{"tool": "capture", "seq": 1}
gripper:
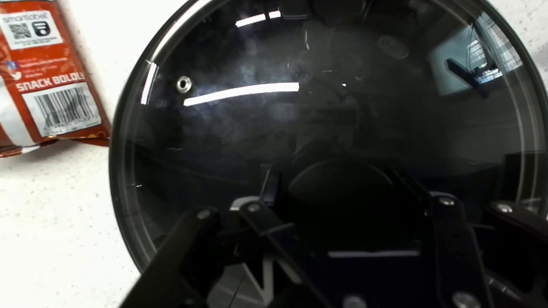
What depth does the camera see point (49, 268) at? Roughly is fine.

The camera is separated from point (49, 268) by 29 cm.

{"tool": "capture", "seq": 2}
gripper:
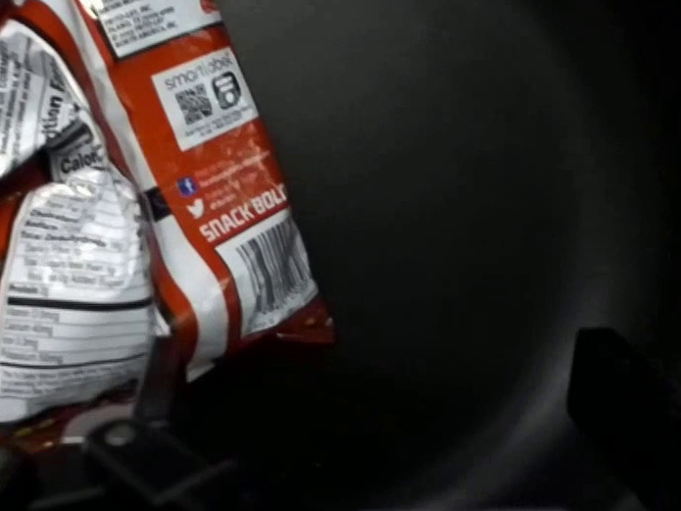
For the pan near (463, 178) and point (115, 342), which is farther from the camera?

In terms of distance to the camera, between the pan near (463, 178) and point (115, 342) the larger belongs to the pan near (463, 178).

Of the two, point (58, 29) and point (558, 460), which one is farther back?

Comparing how far point (58, 29) and point (558, 460) are from the camera, the farther is point (558, 460).

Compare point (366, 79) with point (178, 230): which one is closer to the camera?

Looking at point (366, 79) and point (178, 230), the camera sits closer to point (178, 230).

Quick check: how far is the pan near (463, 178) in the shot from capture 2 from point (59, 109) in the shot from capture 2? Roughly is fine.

As the crow flies, the pan near (463, 178) in the shot from capture 2 to point (59, 109) in the shot from capture 2 is 15 cm.

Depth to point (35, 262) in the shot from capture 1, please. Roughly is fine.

The distance between the lens and point (35, 262) in the shot from capture 1 is 29 cm.

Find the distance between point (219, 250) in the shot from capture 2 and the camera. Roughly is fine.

The estimated depth of point (219, 250) in the shot from capture 2 from the camera is 21 cm.

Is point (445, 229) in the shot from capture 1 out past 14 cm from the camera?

no

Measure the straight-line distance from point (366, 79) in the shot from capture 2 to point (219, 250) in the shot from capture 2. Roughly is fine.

Measured point to point, point (366, 79) in the shot from capture 2 and point (219, 250) in the shot from capture 2 are 9 cm apart.

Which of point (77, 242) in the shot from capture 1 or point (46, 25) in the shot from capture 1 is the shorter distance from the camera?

Comparing how far point (77, 242) in the shot from capture 1 and point (46, 25) in the shot from capture 1 are from the camera, the nearer is point (46, 25) in the shot from capture 1.

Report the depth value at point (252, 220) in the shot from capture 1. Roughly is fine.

The camera sees point (252, 220) in the shot from capture 1 at a depth of 11 cm.

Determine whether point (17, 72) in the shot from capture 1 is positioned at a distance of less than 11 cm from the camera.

no

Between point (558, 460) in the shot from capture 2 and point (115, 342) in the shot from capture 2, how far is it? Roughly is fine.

The vector from point (115, 342) in the shot from capture 2 to point (558, 460) in the shot from capture 2 has a length of 17 cm.

